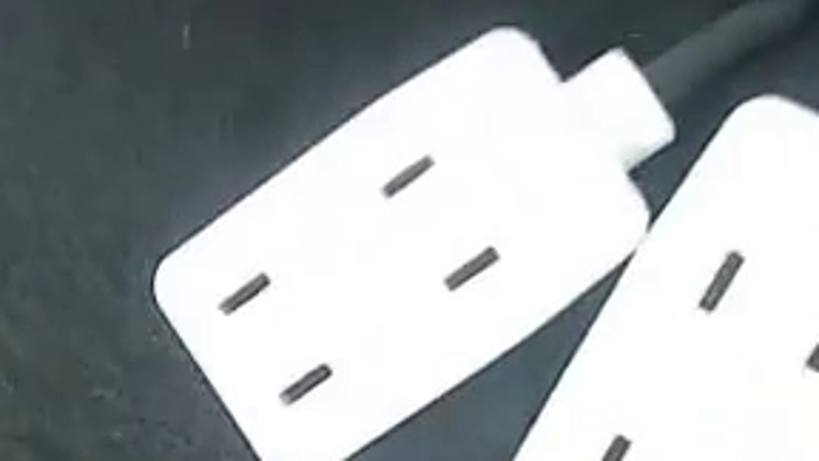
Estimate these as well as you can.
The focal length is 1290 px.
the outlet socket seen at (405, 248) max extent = 5 centimetres.
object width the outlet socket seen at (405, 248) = 3 centimetres.
